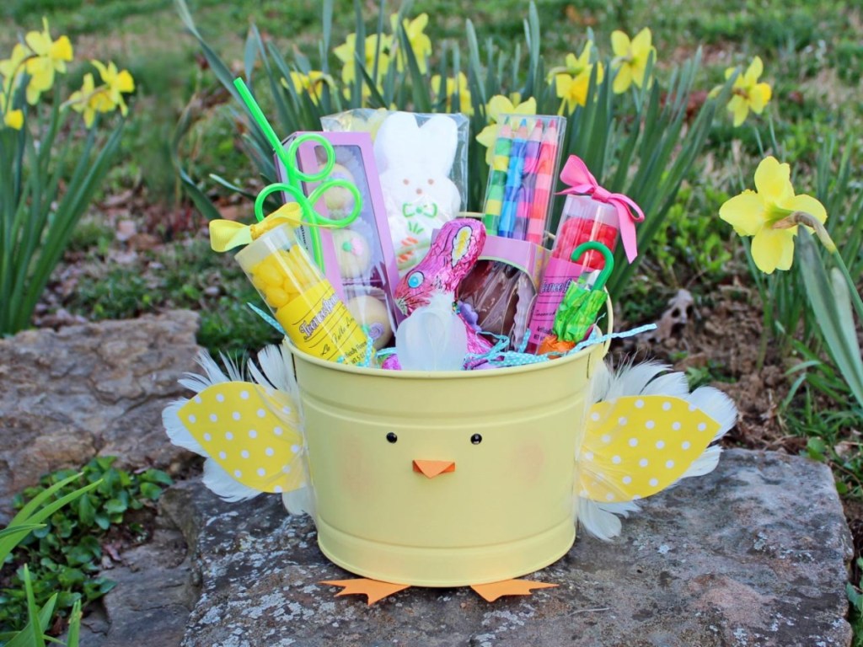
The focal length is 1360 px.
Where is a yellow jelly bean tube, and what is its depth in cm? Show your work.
Position in the image: (302, 297)
Endpoints: (255, 239), (356, 363)
Apparent size = sqrt((356 - 255)^2 + (363 - 239)^2) = 160 px
Actual size: about 11.4 cm
Distance = focal length * actual size / apparent size = 1360 * 11.4 / 160 = 96.9 cm
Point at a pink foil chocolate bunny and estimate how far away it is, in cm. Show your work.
Position in the image: (444, 275)
Endpoints: (396, 366), (462, 218)
Apparent size = sqrt((462 - 396)^2 + (366 - 218)^2) = 162 px
Actual size: about 12.3 cm
Distance = focal length * actual size / apparent size = 1360 * 12.3 / 162 = 103.3 cm
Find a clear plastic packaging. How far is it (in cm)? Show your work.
Position in the image: (378, 118)
Endpoints: (323, 116), (466, 157)
Apparent size = sqrt((466 - 323)^2 + (157 - 116)^2) = 149 px
Actual size: about 12.4 cm
Distance = focal length * actual size / apparent size = 1360 * 12.4 / 149 = 113.2 cm
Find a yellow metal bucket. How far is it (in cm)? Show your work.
Position in the image: (431, 435)
Endpoints: (310, 472), (574, 462)
Apparent size = sqrt((574 - 310)^2 + (472 - 462)^2) = 264 px
Actual size: about 19.0 cm
Distance = focal length * actual size / apparent size = 1360 * 19.0 / 264 = 97.9 cm
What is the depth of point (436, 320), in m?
0.96
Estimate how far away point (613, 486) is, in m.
1.03
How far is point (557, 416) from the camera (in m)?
0.98
